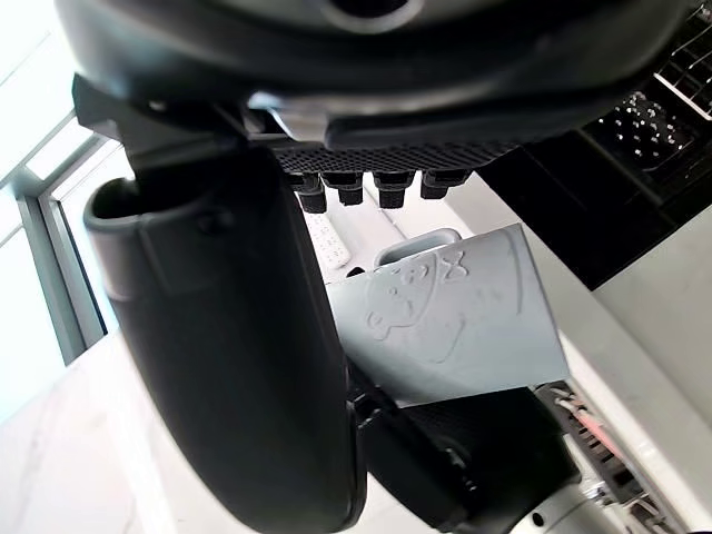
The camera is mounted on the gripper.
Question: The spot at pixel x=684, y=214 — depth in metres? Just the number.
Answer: 0.313

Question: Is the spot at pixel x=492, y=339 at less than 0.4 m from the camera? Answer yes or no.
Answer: yes

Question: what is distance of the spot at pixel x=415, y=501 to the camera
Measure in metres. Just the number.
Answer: 0.147

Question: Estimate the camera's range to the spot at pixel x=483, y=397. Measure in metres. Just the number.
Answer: 0.167

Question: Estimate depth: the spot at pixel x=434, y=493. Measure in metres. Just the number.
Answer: 0.147

